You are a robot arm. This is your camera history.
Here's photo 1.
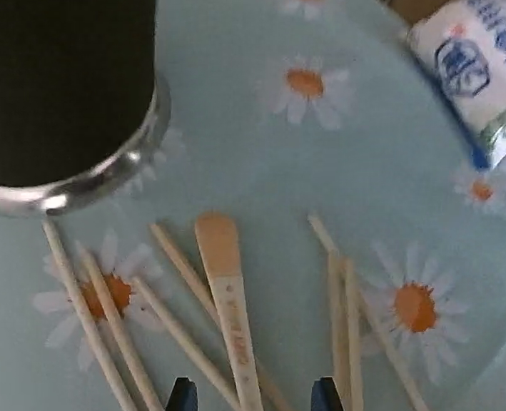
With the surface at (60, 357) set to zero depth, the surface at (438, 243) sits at 58 mm.
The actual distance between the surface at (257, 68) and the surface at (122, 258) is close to 130 mm.
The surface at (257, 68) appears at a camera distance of 239 mm.
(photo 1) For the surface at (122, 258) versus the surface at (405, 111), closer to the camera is the surface at (122, 258).
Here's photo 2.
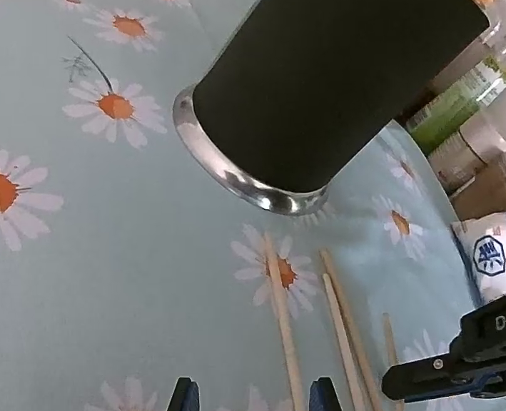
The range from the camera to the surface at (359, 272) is 273 mm.
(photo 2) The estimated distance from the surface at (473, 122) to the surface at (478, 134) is 17 mm.
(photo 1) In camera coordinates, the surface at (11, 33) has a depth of 106 mm.
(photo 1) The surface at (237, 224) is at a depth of 189 mm.
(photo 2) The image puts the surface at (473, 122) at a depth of 413 mm.
